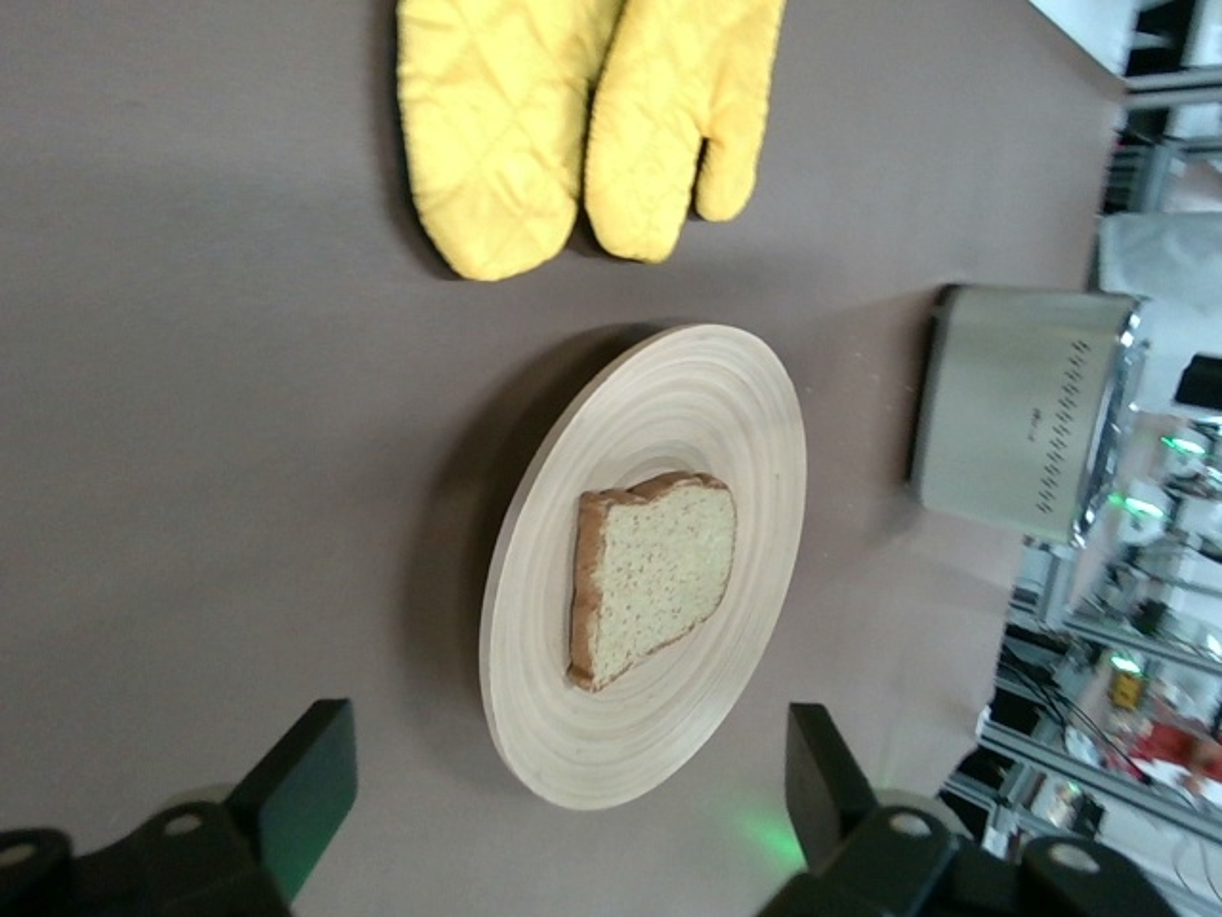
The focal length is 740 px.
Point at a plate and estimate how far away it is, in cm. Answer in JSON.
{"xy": [697, 400], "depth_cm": 45.4}
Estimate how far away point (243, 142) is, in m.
0.258
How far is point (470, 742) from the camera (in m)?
0.412
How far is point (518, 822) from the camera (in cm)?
46.0
